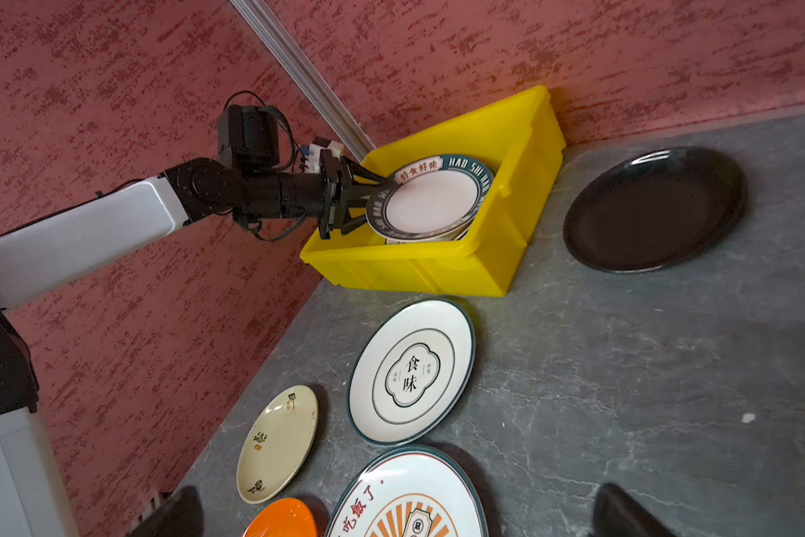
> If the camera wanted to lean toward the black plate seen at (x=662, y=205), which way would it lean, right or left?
right
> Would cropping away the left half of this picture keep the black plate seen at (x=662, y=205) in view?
yes
